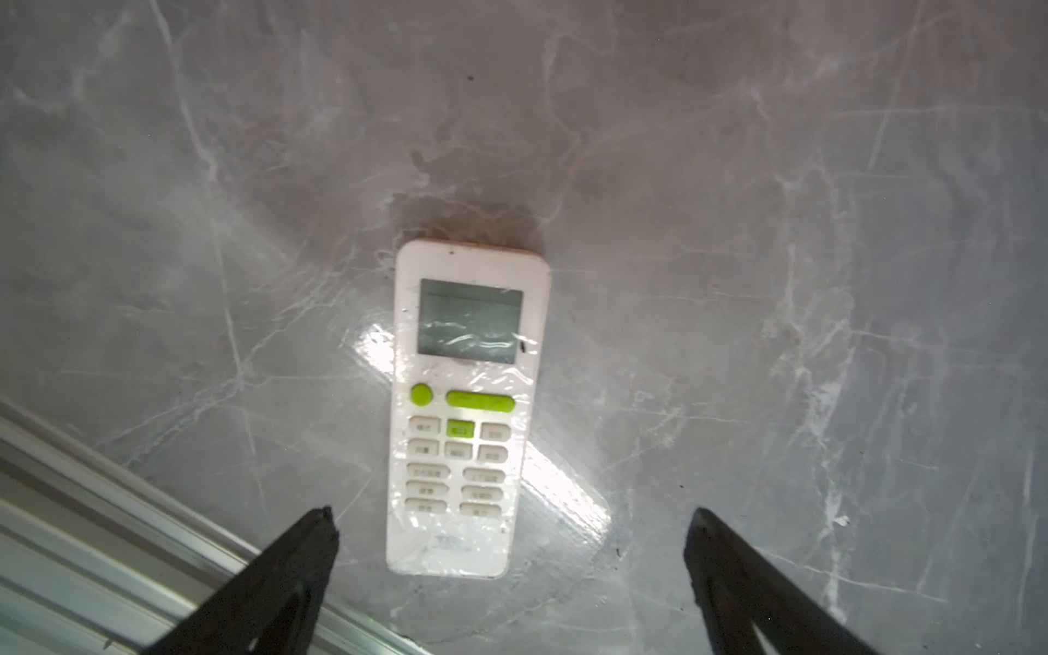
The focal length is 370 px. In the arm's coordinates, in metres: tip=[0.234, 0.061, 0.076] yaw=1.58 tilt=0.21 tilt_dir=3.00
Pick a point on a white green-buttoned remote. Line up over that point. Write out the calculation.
White green-buttoned remote: pixel (464, 408)
Going straight down, the gripper lands at: (503, 420)
Gap right in the image ≈ -0.016 m
Gap up in the image ≈ 0.005 m
Image right, in the arm's axes = (cos(yaw), sin(yaw)) = (cos(1.58), sin(1.58)) = (-0.009, 1.000)
Image up, in the arm's axes = (-sin(yaw), cos(yaw)) = (-1.000, -0.009)
Move = gap right · image right + gap up · image up = -0.016 · (-0.009, 1.000) + 0.005 · (-1.000, -0.009) = (-0.005, -0.016) m
New position = tip + move = (0.234, 0.061) + (-0.005, -0.016) = (0.229, 0.045) m
Length of the move = √((-0.005)² + (-0.016)²) = 0.017 m
Lined up already (within 0.02 m)? 0.017 < 0.02, so yes
